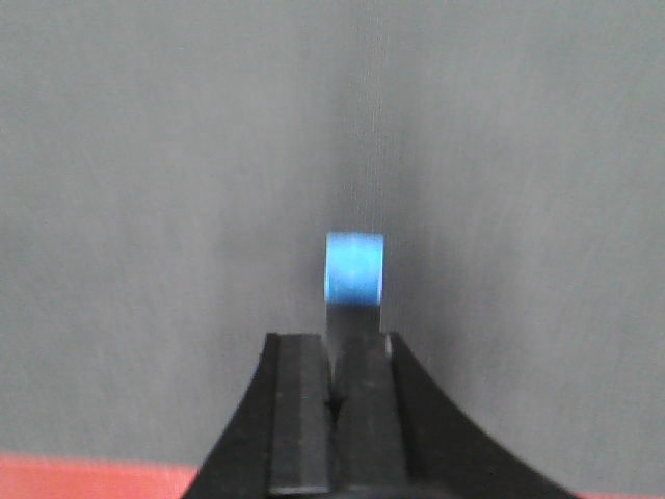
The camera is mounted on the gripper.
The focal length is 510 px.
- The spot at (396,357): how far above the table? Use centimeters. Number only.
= 20.2
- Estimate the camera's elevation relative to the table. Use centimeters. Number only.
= 31.6
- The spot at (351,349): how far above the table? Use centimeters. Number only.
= 19.9
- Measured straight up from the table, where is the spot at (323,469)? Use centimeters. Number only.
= 22.6
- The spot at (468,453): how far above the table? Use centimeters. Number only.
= 23.1
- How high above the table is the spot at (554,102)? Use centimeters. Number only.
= 0.0
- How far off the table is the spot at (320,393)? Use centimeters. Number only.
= 21.0
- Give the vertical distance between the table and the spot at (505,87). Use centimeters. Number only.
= 0.0
